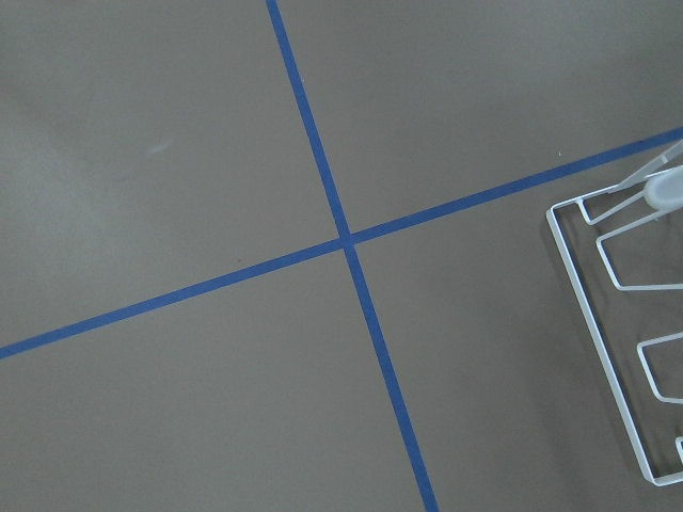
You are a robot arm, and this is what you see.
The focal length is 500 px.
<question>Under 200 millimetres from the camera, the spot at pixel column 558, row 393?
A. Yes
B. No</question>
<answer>B</answer>
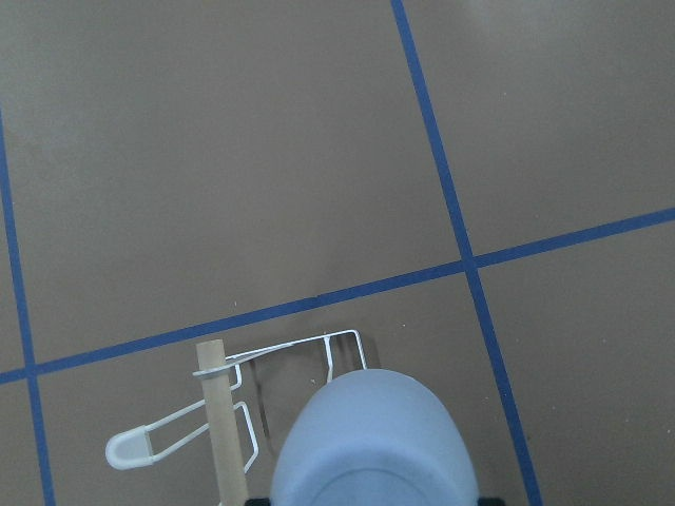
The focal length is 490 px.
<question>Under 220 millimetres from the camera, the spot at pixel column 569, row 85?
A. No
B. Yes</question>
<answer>A</answer>
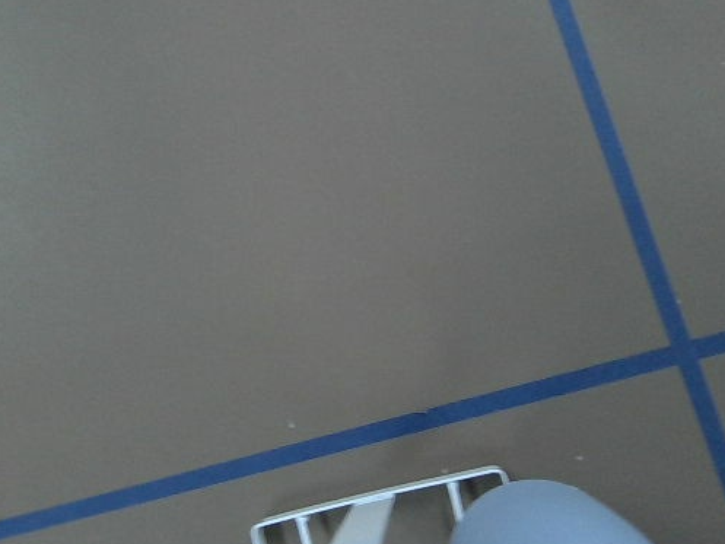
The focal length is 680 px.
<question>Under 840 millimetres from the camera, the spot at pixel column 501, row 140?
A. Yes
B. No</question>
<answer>A</answer>
